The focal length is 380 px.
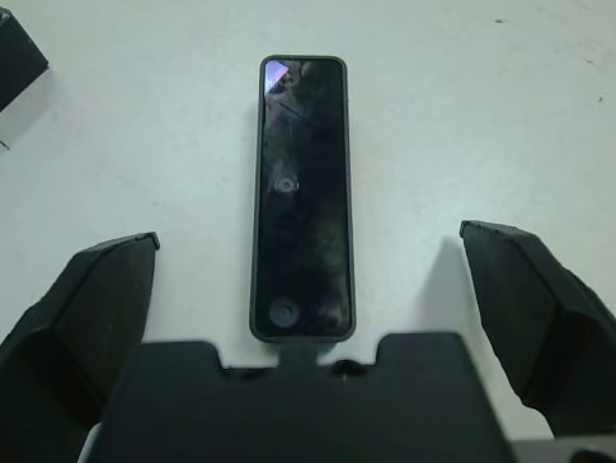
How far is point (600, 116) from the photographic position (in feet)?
0.464

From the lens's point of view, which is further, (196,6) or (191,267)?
(196,6)

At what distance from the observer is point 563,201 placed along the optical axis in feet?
0.424

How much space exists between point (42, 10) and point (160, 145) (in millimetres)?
80

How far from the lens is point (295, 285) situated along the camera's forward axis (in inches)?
4.03

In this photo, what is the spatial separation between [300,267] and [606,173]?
11.5 centimetres

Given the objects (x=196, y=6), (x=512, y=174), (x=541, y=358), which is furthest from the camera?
(x=196, y=6)

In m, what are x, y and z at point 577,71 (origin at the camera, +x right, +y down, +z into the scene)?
(0.104, -0.061, 0.148)

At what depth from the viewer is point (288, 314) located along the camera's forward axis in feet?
0.328

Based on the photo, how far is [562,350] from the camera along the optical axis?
7.5 centimetres

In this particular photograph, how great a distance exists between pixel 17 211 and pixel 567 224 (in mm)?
181

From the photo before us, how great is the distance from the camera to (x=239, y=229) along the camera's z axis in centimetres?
12.2

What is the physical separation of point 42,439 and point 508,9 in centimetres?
20.5

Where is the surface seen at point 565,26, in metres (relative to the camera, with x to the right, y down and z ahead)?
(0.104, -0.083, 0.155)

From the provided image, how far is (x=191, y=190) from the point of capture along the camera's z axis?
0.126 m

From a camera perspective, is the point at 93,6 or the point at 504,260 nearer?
the point at 504,260

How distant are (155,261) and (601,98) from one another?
0.171 meters

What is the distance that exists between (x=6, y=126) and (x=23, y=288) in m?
0.060

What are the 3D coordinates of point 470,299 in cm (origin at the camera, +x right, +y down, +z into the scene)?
(5.1, 2.1, 11.7)

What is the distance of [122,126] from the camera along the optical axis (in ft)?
0.438

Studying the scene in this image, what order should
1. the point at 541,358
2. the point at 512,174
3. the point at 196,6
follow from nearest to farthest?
the point at 541,358 < the point at 512,174 < the point at 196,6

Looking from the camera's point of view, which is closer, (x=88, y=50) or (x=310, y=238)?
(x=310, y=238)

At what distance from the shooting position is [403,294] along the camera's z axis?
117 mm
